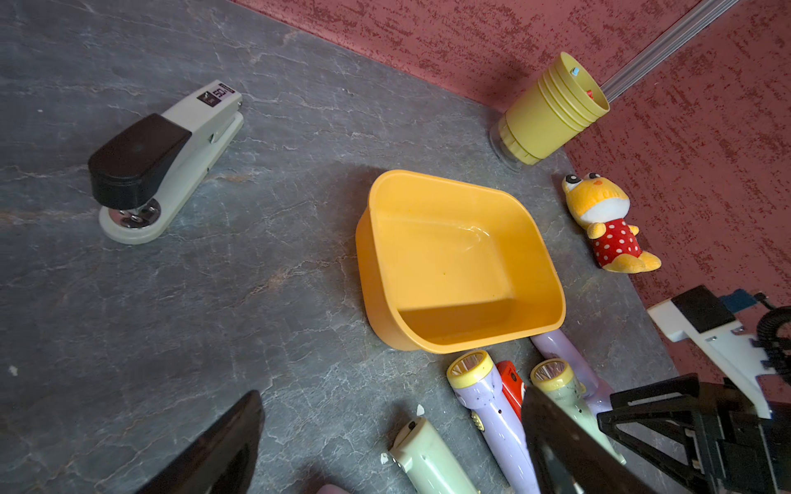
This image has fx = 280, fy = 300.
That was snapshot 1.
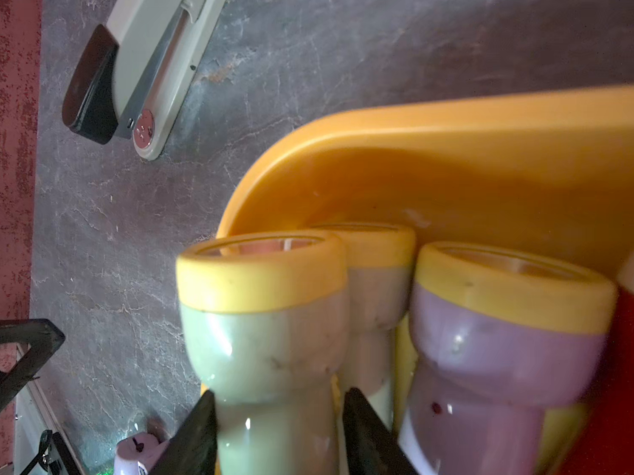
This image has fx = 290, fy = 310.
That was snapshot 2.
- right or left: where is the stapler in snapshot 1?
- left
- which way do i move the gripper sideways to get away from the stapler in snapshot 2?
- right
